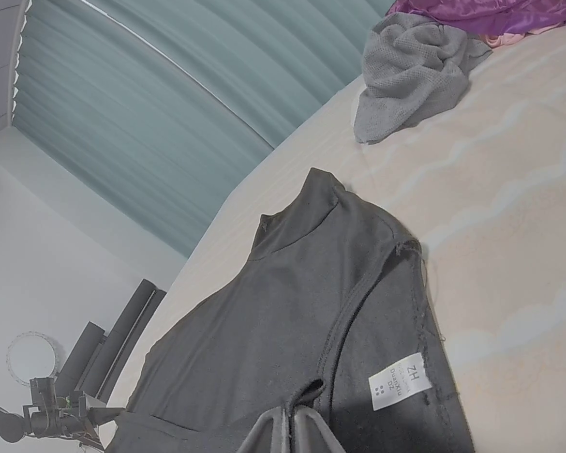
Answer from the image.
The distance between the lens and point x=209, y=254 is 0.726 metres.
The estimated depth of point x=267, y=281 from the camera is 0.276 metres.
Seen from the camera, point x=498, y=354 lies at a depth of 0.075 metres.
